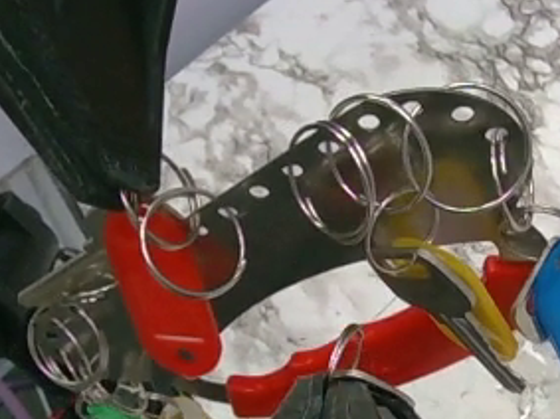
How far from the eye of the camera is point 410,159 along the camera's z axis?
0.485 feet

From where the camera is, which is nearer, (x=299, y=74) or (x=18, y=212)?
(x=18, y=212)

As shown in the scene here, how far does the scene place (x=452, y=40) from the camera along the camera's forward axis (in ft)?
2.035

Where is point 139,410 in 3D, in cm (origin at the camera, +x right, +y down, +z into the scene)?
(-4.4, 6.3, 24.6)

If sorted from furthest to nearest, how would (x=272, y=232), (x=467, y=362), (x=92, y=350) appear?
(x=467, y=362) → (x=92, y=350) → (x=272, y=232)

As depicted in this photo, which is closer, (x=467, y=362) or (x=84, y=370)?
(x=84, y=370)

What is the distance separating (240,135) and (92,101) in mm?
520

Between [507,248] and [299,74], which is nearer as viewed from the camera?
[507,248]

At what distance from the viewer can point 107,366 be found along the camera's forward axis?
22.7 cm

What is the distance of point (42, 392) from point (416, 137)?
498 mm

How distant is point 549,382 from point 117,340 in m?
0.265

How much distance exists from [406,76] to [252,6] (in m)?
0.266

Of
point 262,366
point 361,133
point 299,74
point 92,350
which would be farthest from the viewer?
point 299,74

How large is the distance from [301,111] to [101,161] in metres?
0.507

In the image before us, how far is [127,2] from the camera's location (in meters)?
0.167

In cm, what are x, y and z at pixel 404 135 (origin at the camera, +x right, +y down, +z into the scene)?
(2.3, -1.4, 14.6)

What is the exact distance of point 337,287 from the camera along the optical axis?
1.687 ft

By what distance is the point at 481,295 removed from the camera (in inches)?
6.43

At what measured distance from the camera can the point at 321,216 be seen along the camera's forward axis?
160 mm

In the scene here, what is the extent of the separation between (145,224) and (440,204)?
0.064 metres

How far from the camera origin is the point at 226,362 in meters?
0.518

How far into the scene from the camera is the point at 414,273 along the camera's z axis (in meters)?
0.160

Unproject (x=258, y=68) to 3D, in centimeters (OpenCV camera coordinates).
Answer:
(-1.8, -12.6, 72.5)
